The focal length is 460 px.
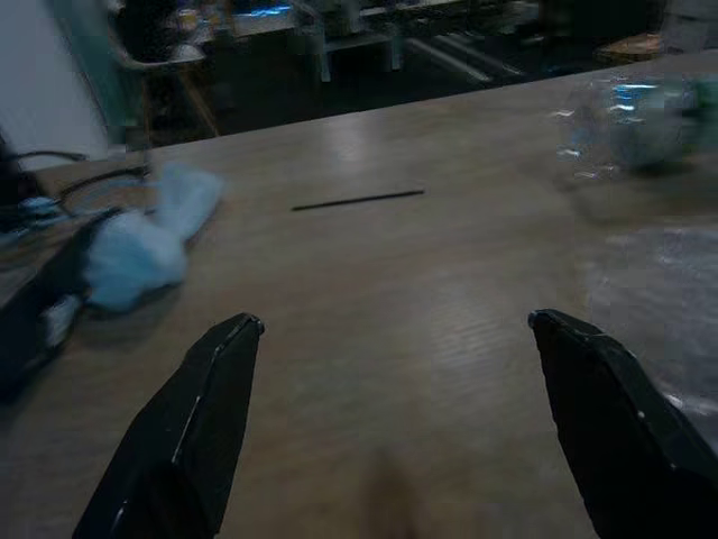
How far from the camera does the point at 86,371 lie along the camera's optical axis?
0.22 metres

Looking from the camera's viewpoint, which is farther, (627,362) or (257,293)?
(257,293)

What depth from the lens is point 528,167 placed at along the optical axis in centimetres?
34.2

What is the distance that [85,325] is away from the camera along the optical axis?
0.25 m

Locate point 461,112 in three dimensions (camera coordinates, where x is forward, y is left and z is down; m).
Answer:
(0.440, -0.093, -0.148)

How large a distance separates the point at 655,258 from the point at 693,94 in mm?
117

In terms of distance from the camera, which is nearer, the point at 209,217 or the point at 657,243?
the point at 657,243

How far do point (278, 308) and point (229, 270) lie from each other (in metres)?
0.05

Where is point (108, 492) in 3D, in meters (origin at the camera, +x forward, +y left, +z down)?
(0.061, 0.034, 0.029)

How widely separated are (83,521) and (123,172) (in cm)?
37.4

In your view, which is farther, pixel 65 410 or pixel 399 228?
pixel 399 228

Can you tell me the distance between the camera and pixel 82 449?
0.19 metres

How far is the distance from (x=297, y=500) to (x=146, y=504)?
113 millimetres

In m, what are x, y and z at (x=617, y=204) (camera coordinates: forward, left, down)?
(0.295, -0.163, -0.041)

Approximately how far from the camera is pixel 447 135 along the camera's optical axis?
40.2 centimetres

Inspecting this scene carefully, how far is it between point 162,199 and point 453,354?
8.22 inches

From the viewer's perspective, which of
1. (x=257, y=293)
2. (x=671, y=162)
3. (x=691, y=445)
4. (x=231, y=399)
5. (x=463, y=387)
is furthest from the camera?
(x=671, y=162)

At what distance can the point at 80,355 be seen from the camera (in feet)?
0.76

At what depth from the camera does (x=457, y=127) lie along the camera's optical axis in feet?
1.36

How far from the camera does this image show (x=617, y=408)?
0.07 meters

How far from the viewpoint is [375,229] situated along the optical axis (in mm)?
294

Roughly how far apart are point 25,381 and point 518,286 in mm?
246

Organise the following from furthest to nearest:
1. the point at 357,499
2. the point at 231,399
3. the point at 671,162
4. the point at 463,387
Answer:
the point at 671,162, the point at 463,387, the point at 357,499, the point at 231,399
